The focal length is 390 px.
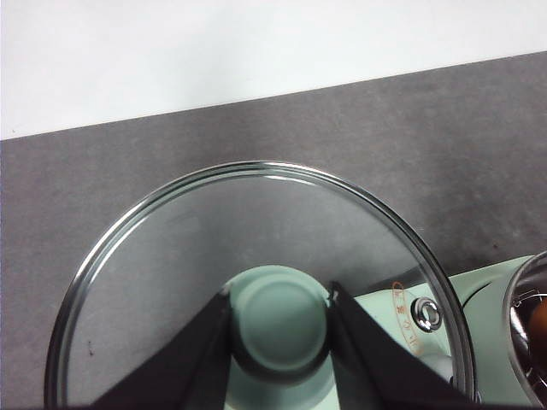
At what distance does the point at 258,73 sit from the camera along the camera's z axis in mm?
507

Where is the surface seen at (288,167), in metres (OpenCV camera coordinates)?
(0.004, -0.017, 0.174)

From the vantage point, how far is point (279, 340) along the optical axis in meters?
0.10

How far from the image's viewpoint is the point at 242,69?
1.622ft

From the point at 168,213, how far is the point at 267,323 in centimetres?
8.2

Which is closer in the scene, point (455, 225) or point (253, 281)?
point (253, 281)

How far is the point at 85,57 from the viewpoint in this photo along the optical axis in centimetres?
41.7

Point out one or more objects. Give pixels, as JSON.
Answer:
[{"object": "lid", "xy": [257, 214]}]

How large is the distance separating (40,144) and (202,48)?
0.24 m

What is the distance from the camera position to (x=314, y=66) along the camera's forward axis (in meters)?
0.53

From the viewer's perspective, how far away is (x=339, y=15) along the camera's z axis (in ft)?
1.52

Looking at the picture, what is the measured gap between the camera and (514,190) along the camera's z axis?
0.50 meters

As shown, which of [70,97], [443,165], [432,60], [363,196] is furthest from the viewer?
[432,60]

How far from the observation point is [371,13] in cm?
47.3

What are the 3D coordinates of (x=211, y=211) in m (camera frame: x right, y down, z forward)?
(-0.030, 0.003, 0.171)

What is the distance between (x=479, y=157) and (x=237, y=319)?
0.51 meters

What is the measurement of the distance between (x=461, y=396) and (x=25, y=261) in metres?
0.46

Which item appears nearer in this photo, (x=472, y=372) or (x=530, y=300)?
(x=472, y=372)
